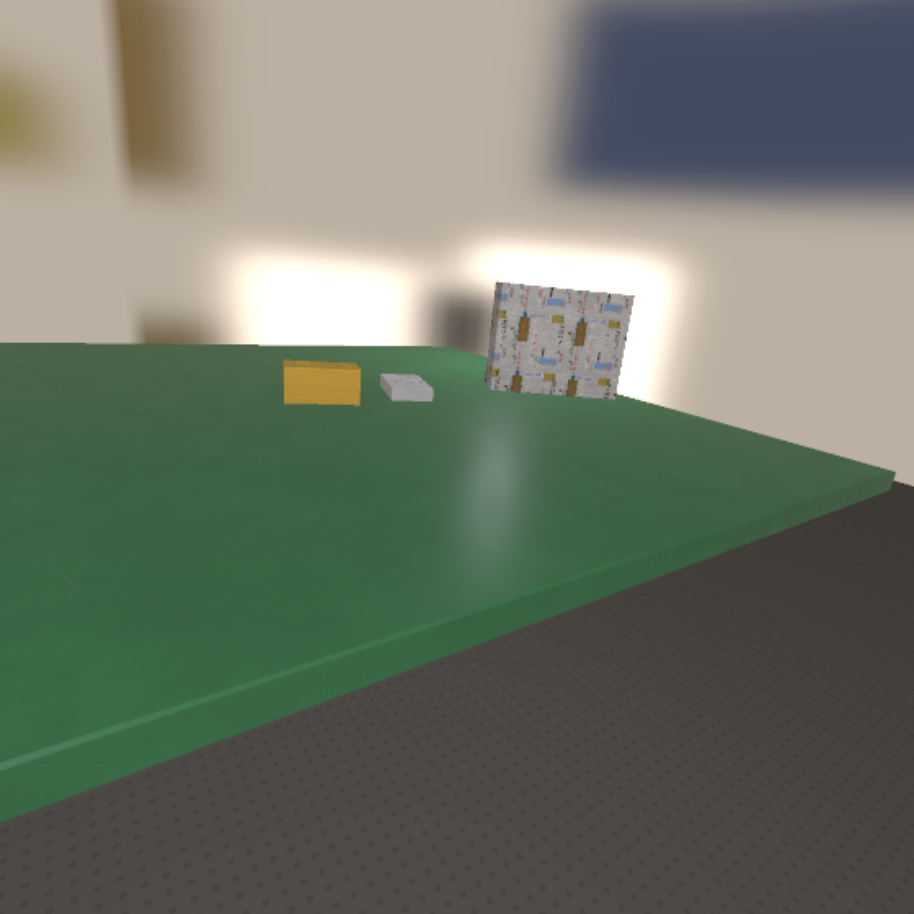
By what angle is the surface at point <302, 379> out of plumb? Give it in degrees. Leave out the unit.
0
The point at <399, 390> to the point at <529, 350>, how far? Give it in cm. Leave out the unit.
28
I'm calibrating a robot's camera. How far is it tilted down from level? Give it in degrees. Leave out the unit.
18
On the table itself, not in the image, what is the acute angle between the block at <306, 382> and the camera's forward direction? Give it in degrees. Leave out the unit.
71
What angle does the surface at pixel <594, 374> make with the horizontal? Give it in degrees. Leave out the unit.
90
